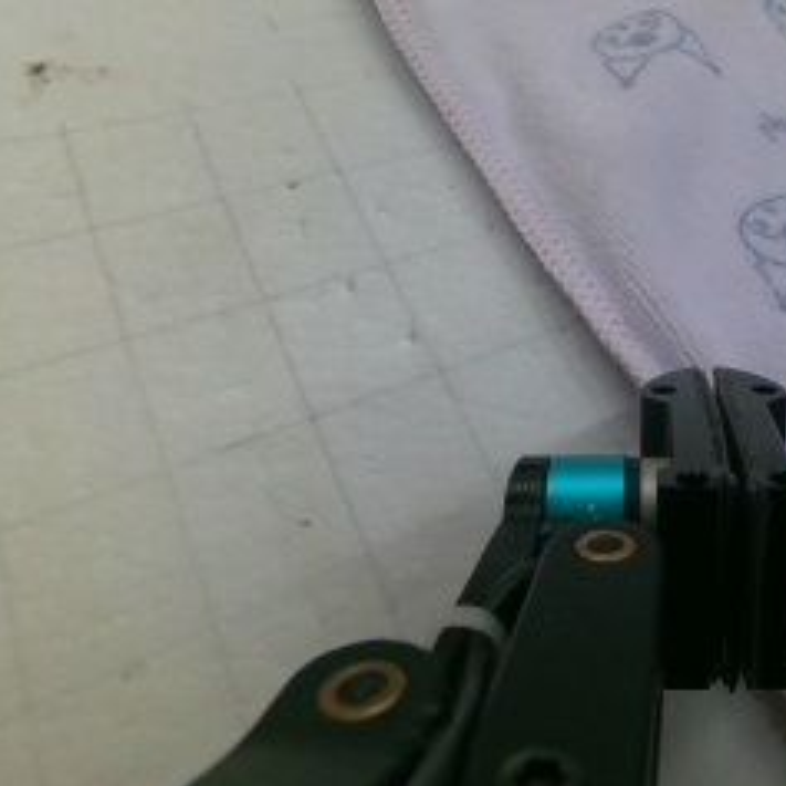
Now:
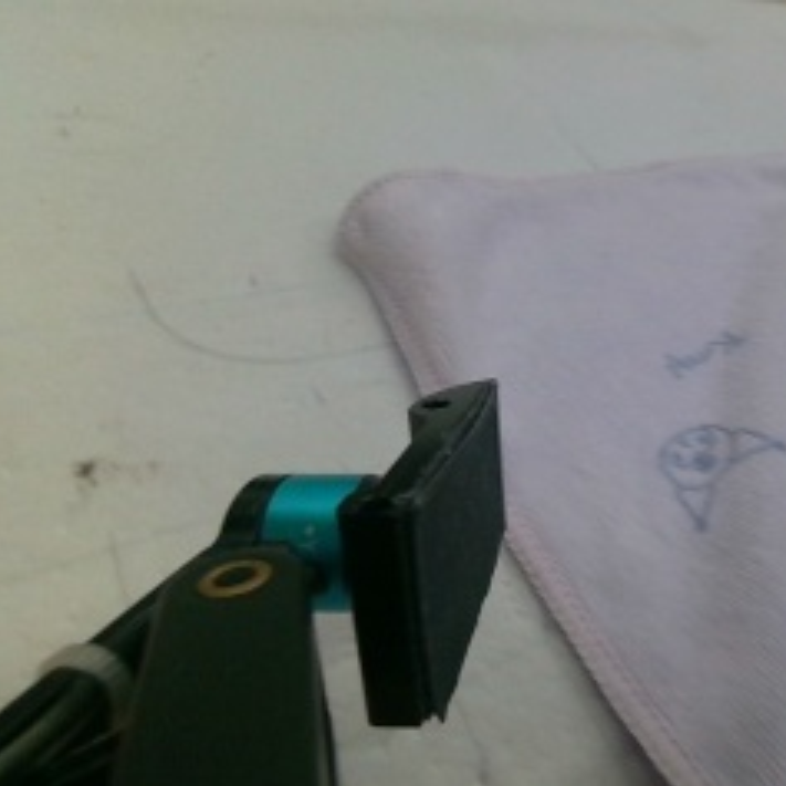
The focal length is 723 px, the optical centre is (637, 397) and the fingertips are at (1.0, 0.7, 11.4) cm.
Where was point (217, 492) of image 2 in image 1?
[162, 95]
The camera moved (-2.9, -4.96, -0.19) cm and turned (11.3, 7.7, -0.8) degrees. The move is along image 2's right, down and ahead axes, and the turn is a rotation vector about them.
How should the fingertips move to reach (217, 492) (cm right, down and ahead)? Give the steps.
Match in image 1: (162, 95)
Lens distortion: small
Without the rotation = (162, 95) rotated by (-11.3, -7.7, 0.8) degrees = (50, 223)
Parallax in y = 223 - 492 = -269 px
Pixels from centre = 223 - 397 = -174 px
Depth = (focal length * move down - pixels from centre * move ahead) / parallax = (723 * (-4.96) - (-174) * (-0.19)) / (-269) = (-3586.08 - 33.06) / (-269) = -3619.14 / (-269) = 13.5 cm
Right of the camera = (x - centre x) * depth / focal length = (217 - 637) * 13.5 / 723 = -7.8 cm
Down from the camera = (y - centre y) * depth / focal length = (492 - 397) * 13.5 / 723 = 1.8 cm
Offset = (right, down, depth) - fingertips = (-7.8, 1.8, 13.5) - (1.0, 0.7, 11.4) = (-8.8, 1.1, 2.1) cm
Is that point where the fingertips would close? no
